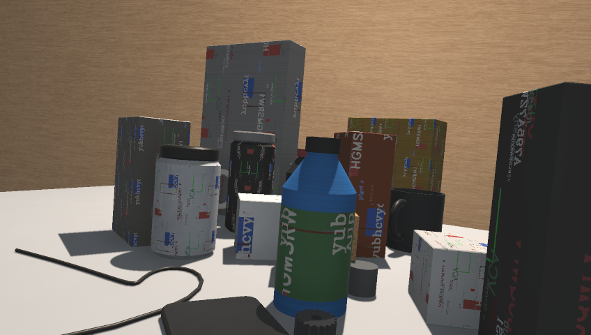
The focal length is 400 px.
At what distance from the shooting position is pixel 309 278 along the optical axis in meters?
0.31

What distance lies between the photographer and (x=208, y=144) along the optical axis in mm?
751

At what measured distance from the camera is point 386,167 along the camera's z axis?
1.690 ft

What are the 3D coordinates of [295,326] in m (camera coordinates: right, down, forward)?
(0.000, 0.112, 0.279)

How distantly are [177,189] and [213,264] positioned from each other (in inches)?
3.61

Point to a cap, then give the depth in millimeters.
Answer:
(362, 278), 372 millimeters

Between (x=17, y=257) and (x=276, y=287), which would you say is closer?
(x=276, y=287)

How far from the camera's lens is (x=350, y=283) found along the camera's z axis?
14.87 inches

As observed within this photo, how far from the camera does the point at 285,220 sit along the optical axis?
0.33 metres

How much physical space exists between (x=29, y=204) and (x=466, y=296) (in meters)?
0.71

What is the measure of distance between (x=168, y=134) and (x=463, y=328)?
1.249 ft

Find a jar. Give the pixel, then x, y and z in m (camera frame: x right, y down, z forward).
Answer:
(249,169), at (-0.068, 0.003, 0.584)

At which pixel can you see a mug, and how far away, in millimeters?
(412, 216), 560 millimeters

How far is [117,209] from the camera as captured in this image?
53.5 centimetres

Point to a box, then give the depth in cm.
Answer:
(369, 185), 51.3 cm

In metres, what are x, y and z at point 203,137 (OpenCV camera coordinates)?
(-0.175, -0.057, 0.757)

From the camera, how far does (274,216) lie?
467 mm

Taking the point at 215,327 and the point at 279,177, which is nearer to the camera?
the point at 215,327

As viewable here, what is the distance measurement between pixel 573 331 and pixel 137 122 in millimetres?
453

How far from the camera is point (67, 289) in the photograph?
13.25 inches

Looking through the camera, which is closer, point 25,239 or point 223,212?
point 25,239
